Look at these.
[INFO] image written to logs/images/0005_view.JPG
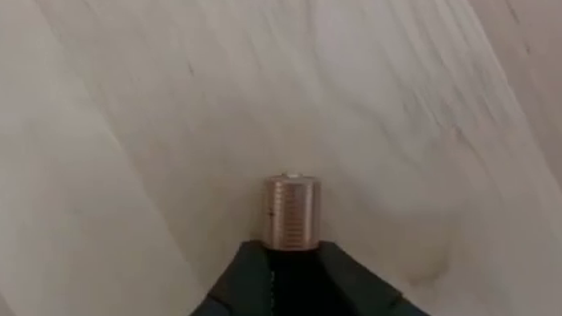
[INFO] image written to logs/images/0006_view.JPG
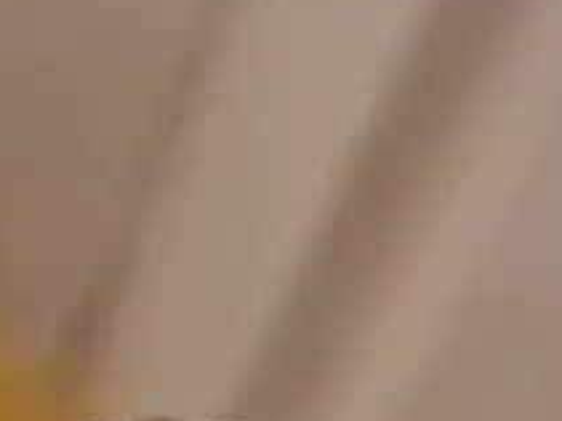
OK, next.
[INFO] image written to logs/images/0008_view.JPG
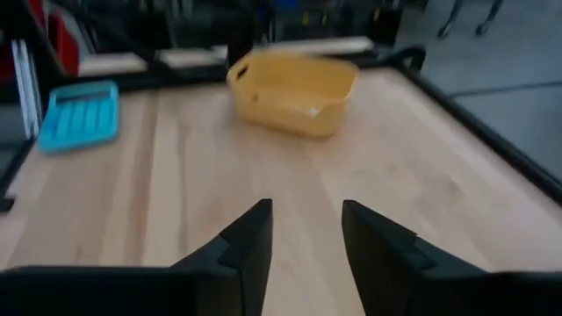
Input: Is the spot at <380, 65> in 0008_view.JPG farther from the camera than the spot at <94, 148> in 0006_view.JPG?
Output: Yes
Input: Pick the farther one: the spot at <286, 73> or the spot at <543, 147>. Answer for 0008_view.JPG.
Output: The spot at <543, 147>
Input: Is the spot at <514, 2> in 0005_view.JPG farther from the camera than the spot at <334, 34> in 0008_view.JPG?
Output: No
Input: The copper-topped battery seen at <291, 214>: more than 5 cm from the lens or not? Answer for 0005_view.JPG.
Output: Yes
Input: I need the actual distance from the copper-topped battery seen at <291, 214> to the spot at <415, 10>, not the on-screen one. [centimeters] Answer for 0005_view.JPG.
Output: Roughly 5.3 cm
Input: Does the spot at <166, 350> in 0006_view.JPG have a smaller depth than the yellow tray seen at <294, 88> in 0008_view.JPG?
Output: Yes
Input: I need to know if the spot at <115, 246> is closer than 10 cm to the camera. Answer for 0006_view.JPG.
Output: No
